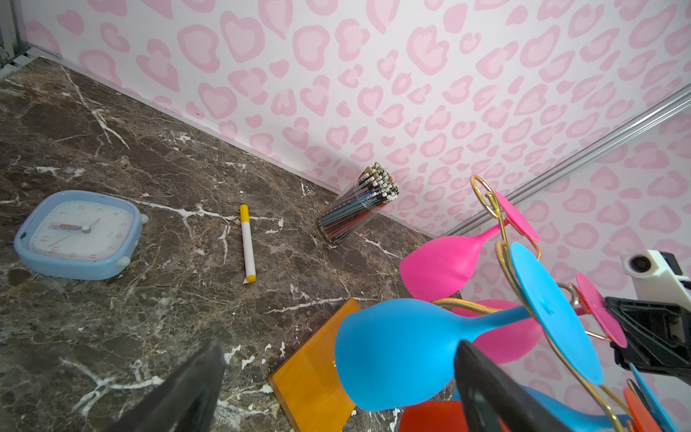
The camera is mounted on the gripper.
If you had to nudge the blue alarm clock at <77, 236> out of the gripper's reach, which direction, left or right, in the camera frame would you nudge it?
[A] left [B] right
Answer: A
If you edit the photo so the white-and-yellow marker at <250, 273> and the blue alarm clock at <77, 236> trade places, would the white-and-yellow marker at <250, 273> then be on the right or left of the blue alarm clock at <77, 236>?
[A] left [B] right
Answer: A
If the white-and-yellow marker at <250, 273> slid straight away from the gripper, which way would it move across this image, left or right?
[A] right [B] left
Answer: B
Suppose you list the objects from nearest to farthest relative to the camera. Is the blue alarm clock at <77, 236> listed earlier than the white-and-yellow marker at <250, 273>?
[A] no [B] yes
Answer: B
